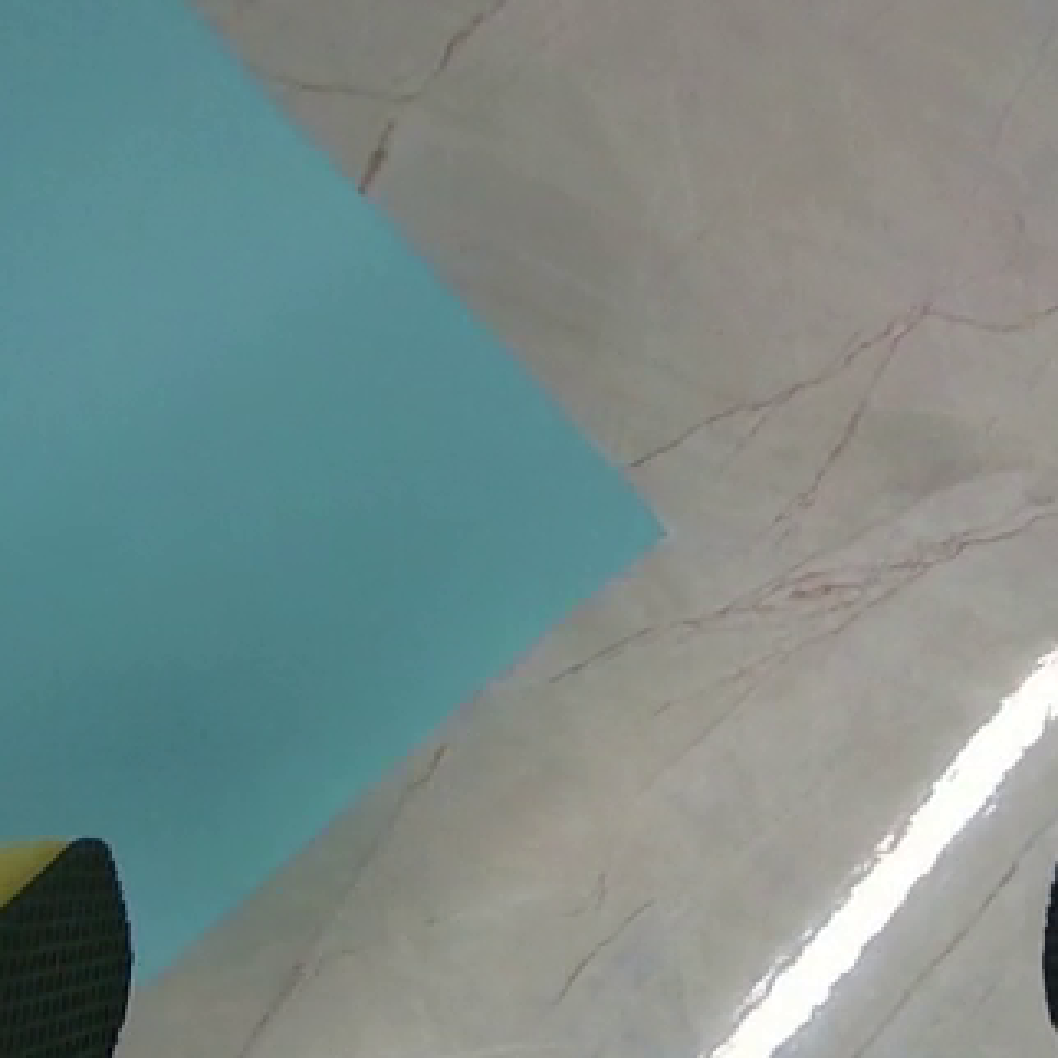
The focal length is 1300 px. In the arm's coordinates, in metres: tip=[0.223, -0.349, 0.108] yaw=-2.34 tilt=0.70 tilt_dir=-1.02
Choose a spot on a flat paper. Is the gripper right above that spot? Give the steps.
Flat paper: at (37, 284)
Spot straight below the gripper: (447, 814)
Gap right in the image ≈ -0.058 m
Gap up in the image ≈ 0.073 m
Image right, in the arm's axes = (cos(yaw), sin(yaw)) = (cos(-2.34), sin(-2.34)) = (-0.696, -0.718)
Image up, in the arm's axes = (-sin(yaw), cos(yaw)) = (0.718, -0.696)
Move = gap right × image right + gap up × image up = -0.058 × (-0.696, -0.718) + 0.073 × (0.718, -0.696) = (0.093, -0.009) m
New position = tip + move = (0.223, -0.349) + (0.093, -0.009) = (0.316, -0.358) m
Distance to move = √(0.093² + (-0.009)²) = 0.093 m
Lined up (within 0.02 m)? 0.093 ≥ 0.02, so no
